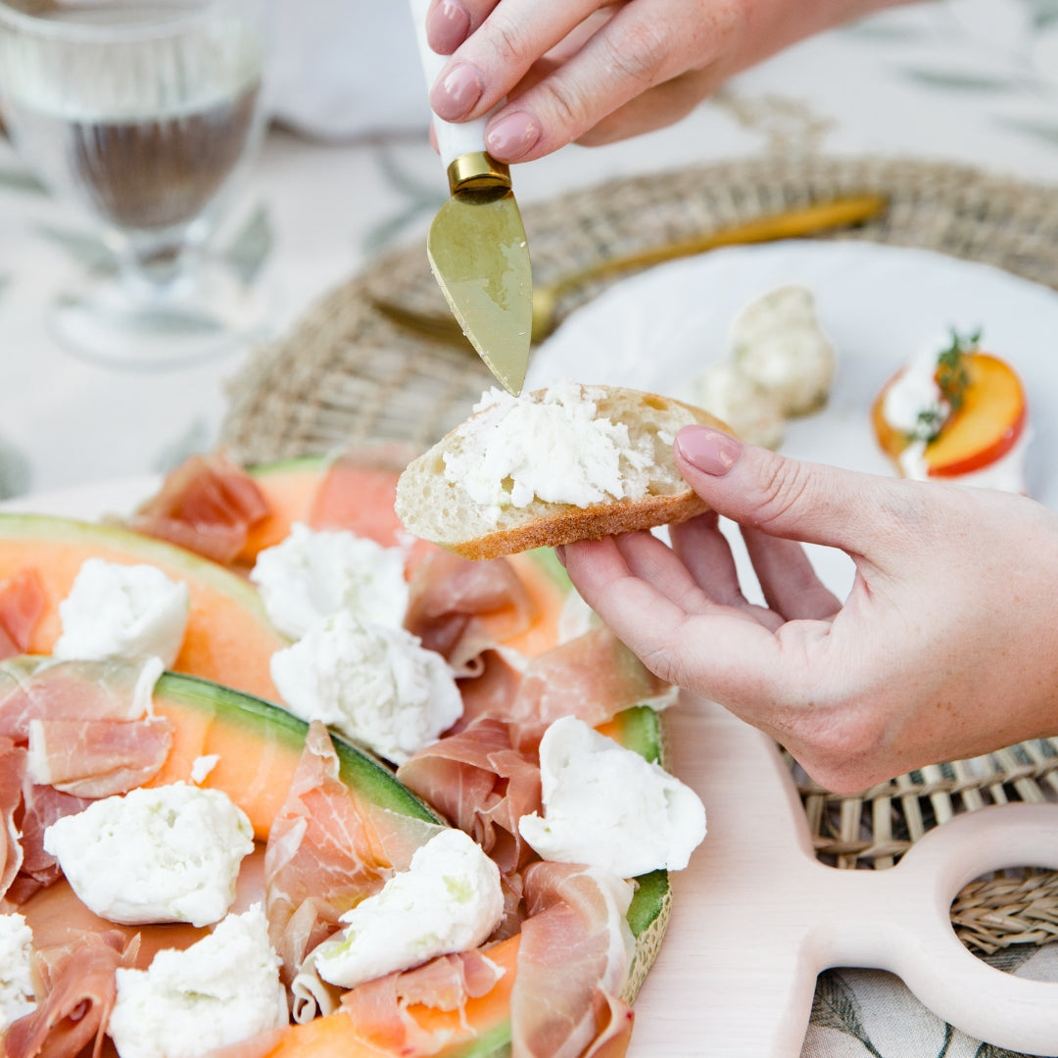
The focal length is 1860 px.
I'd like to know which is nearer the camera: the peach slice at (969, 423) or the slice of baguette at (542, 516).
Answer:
The slice of baguette.
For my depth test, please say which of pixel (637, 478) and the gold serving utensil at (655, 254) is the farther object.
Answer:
The gold serving utensil at (655, 254).
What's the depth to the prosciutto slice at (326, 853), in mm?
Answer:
Around 457mm.
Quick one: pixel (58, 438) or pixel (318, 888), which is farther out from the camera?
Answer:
Pixel (58, 438).
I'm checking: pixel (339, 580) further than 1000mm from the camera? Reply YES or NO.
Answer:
NO.
